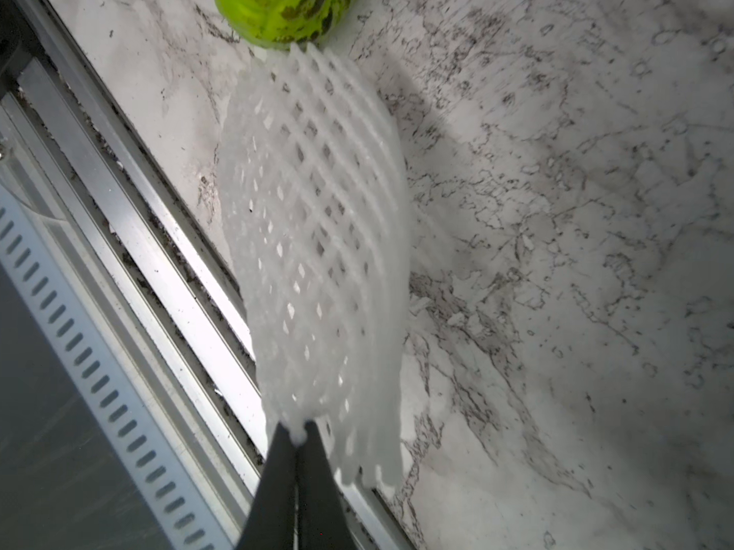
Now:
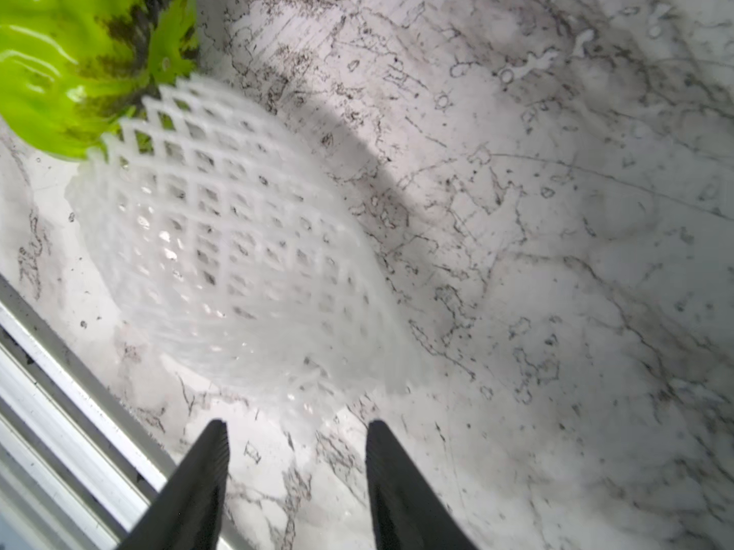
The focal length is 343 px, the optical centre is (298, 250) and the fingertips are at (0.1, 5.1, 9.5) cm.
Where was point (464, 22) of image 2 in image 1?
out of view
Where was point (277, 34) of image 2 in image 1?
out of view
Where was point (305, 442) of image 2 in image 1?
[442, 391]
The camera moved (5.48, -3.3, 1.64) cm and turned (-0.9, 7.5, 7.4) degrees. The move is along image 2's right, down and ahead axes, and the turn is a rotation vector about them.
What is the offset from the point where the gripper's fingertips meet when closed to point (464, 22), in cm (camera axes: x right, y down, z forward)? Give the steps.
Match in image 1: out of view, so can't triangulate
Depth ≈ 14.5 cm
Right of the camera ≈ 7.0 cm
Down from the camera ≈ -9.0 cm
From the fingertips = (right, down, depth) - fingertips = (7.0, -9.0, 14.5) - (0.1, 5.1, 9.5) = (6.9, -14.1, 5.0) cm
If I closed now, would that point be between the fingertips? no
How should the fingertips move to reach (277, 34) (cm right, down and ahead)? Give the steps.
Match in image 1: out of view, so can't triangulate
Depth ≈ 15.3 cm
Right of the camera ≈ -0.9 cm
Down from the camera ≈ -9.0 cm
From the fingertips = (right, down, depth) - fingertips = (-0.9, -9.0, 15.3) - (0.1, 5.1, 9.5) = (-1.0, -14.1, 5.8) cm
If I closed now, would that point be between the fingertips? no
